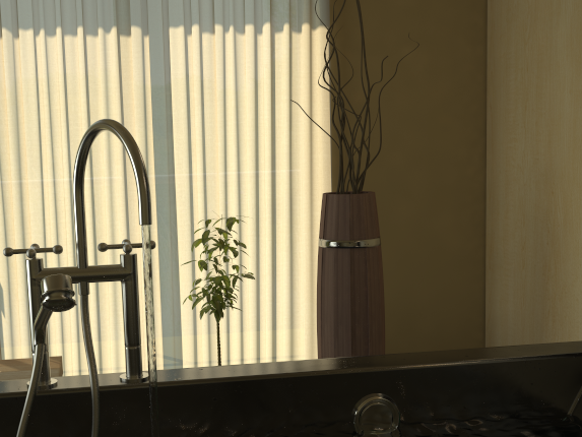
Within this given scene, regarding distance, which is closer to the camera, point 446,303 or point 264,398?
point 264,398

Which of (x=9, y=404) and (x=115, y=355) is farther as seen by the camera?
(x=115, y=355)

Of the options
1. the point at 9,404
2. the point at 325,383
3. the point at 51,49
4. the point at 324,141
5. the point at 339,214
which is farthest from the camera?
the point at 324,141

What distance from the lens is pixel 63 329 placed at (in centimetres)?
365

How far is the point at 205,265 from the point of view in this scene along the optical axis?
3.10 m

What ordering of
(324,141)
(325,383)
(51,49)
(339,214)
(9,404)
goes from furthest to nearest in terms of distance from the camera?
(324,141), (51,49), (339,214), (325,383), (9,404)

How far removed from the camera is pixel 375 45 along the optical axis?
3878mm

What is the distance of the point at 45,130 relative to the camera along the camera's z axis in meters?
3.58

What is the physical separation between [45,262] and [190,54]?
1034 mm

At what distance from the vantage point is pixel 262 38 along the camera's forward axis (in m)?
3.73

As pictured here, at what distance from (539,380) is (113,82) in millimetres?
2403

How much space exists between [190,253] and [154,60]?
31.5 inches

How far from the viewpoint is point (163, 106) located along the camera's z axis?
3.68m

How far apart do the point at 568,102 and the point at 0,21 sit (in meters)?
2.16

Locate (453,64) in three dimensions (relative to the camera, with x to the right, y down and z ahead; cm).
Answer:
(69, -65, 396)

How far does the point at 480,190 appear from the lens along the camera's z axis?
403 cm

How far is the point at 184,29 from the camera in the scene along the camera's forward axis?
3.67 meters

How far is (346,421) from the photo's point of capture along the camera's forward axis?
5.37ft

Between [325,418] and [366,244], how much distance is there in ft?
4.98

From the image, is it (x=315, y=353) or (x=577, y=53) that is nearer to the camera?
(x=577, y=53)

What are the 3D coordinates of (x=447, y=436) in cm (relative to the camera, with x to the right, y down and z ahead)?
(28, 38, 159)

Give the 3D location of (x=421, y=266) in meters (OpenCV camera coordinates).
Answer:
(0.57, 0.21, 4.00)

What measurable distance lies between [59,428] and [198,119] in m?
2.32
